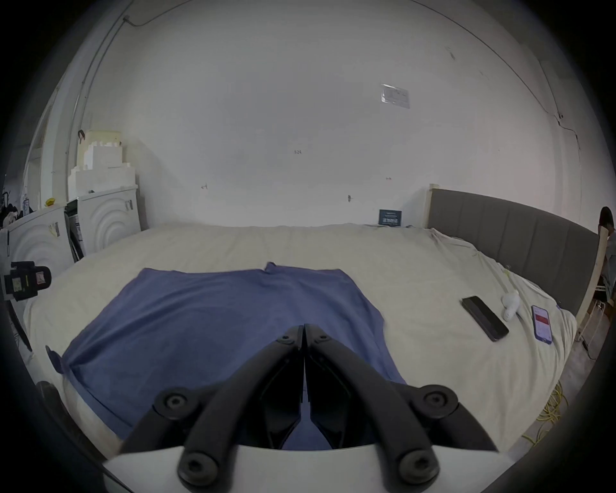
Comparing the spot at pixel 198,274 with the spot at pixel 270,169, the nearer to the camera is the spot at pixel 198,274.
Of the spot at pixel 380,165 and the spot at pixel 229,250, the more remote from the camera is the spot at pixel 380,165.
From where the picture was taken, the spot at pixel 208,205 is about 113.1cm away.
